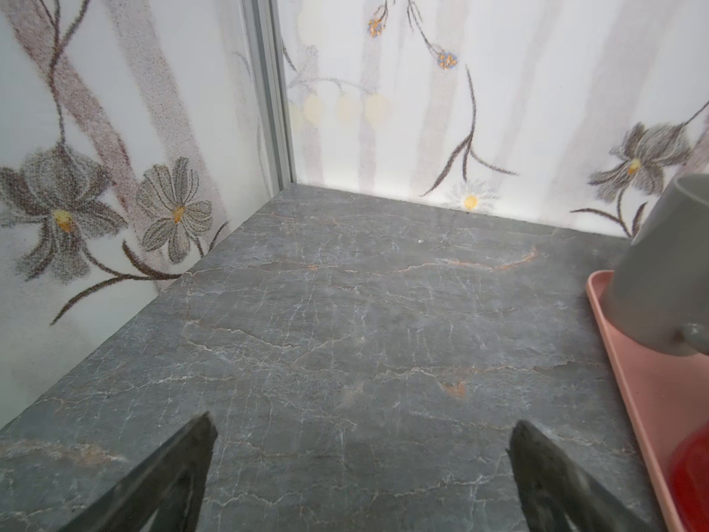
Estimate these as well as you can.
| depth reading for the point at (157, 344) (cm) | 24.8 |
| additional distance the point at (497, 207) beyond the point at (533, 33) (cm) | 11.3 |
| the point at (629, 462) depth estimate (cm) | 18.0 |
| viewer distance to the point at (593, 111) (cm) | 35.6 |
| depth reading for the point at (235, 502) (cm) | 16.8 |
